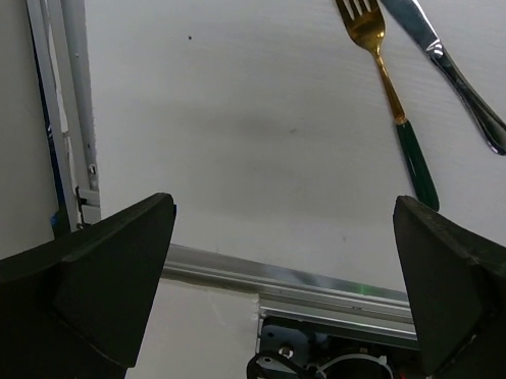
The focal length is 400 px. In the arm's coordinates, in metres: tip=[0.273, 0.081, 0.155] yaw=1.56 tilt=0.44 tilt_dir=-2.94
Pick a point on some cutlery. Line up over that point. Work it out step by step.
Cutlery: at (416, 165)
Going straight down, the gripper lands at: (310, 91)
Error right in the image ≈ 0.079 m
Error up in the image ≈ -0.051 m
Image right, in the arm's axes = (cos(yaw), sin(yaw)) = (cos(1.56), sin(1.56)) = (0.011, 1.000)
Image up, in the arm's axes = (-sin(yaw), cos(yaw)) = (-1.000, 0.011)
Move = error right × image right + error up × image up = 0.079 × (0.011, 1.000) + (-0.051) × (-1.000, 0.011) = (0.052, 0.078) m
Goal = tip + move = (0.273, 0.081) + (0.052, 0.078) = (0.325, 0.159) m
Length of the move = √(0.052² + 0.078²) = 0.094 m
Already lined up (within 0.02 m)? 0.094 ≥ 0.02, so no
